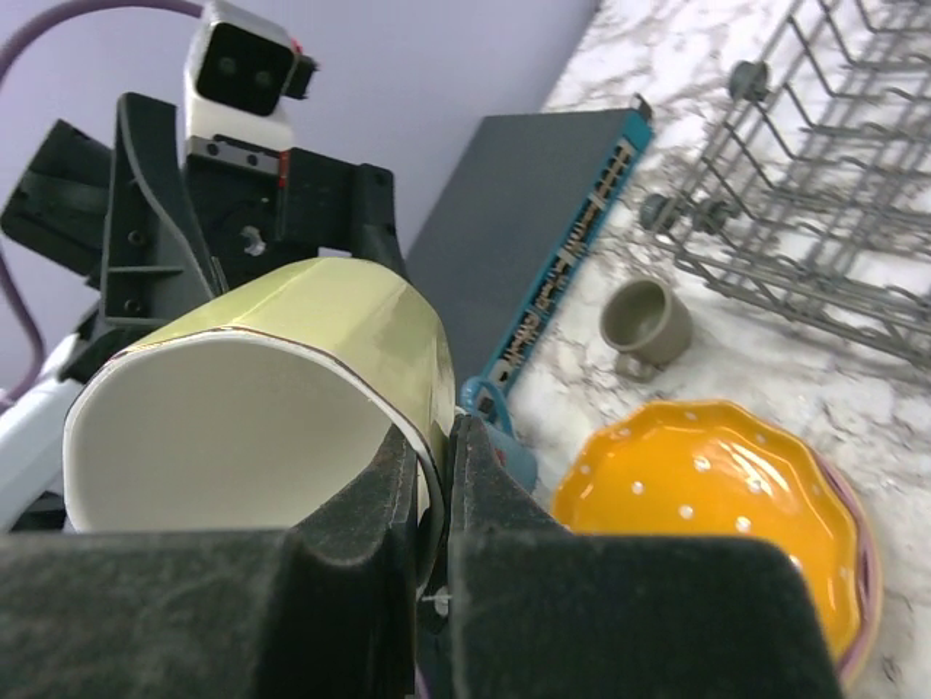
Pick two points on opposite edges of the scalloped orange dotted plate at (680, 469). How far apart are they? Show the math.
Physical size ≈ 17.6 cm
Edge pixels: (592, 437), (857, 568)
Size in pixels = √((857 − 592)² + (568 − 437)²) = 296 px
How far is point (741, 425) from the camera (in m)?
0.366
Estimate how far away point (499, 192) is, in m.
0.710
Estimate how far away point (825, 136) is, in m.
0.459
